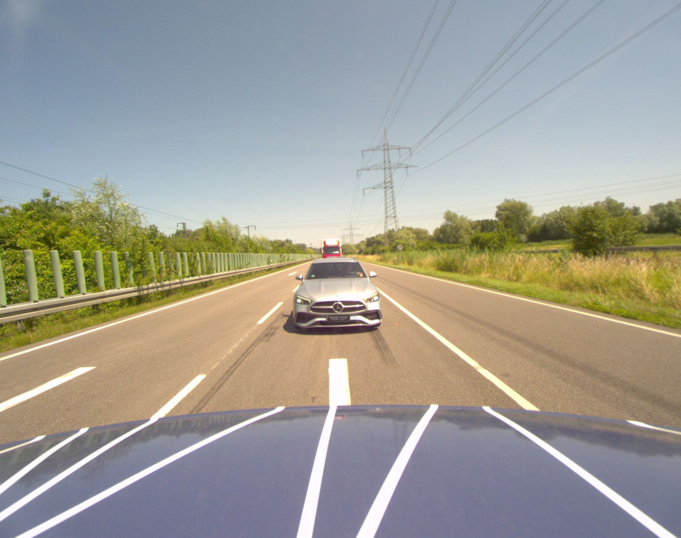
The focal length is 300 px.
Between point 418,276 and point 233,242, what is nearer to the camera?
point 418,276

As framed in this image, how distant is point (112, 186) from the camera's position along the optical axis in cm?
1316

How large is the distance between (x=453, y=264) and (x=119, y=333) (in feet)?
62.1

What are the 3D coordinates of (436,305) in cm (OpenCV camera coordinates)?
(292, 109, 925)

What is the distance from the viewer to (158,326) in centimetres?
755

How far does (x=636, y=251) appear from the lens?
16.7 m

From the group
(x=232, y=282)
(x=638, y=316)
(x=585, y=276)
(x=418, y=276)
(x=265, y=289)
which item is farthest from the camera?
(x=418, y=276)

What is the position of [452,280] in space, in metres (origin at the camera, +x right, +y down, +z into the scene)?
(5.80, 0.56, 15.76)

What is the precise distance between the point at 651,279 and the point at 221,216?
32584 mm

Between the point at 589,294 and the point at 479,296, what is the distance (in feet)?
10.3

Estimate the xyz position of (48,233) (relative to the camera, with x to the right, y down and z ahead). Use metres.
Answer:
(-10.37, -1.27, 10.27)

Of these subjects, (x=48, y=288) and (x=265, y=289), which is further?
(x=265, y=289)

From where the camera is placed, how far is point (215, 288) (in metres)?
15.9

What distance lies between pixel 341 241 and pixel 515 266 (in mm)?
27343

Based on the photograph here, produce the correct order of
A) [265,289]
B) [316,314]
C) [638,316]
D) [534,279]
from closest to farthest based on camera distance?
[316,314] < [638,316] < [534,279] < [265,289]

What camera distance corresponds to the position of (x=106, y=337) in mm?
6718

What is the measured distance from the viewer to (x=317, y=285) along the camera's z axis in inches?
272

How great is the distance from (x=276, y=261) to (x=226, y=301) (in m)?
24.6

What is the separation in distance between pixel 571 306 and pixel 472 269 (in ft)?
32.1

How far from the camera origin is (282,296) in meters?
12.2

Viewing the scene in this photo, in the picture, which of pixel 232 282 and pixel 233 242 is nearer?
pixel 232 282

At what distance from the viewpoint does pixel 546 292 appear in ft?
34.1

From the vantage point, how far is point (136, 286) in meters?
10.2
